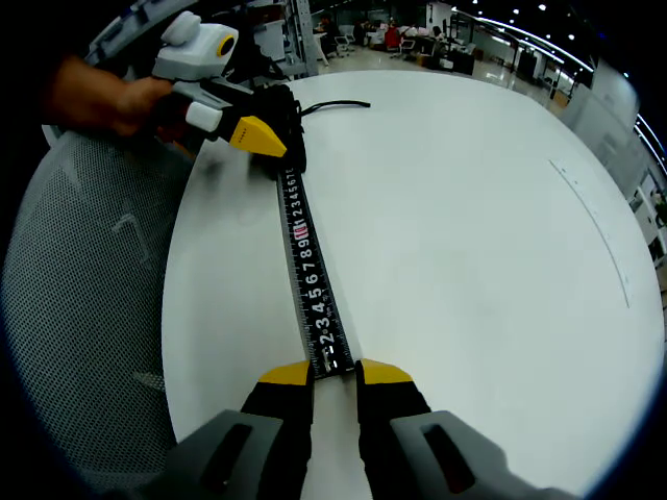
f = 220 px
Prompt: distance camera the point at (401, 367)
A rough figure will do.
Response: Approximately 5 inches

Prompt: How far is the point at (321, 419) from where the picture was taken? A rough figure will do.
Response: Approximately 4 inches

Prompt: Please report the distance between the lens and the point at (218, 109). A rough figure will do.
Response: Approximately 5 inches

